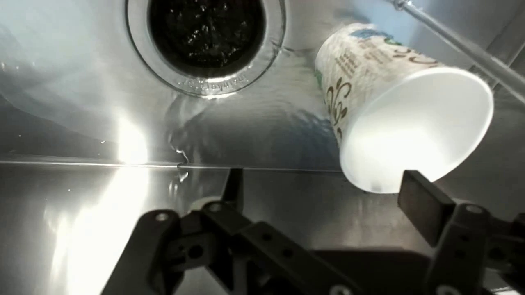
### A person facing toward the camera: which side of the drain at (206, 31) is the white paper cup on for them, right or left?
left

### Would the white paper cup appear on the left or right if this photo were shown mirrored?
left

### With +z pointing forward from the camera, does the white paper cup have the lesser z coordinate compared with the drain?
yes

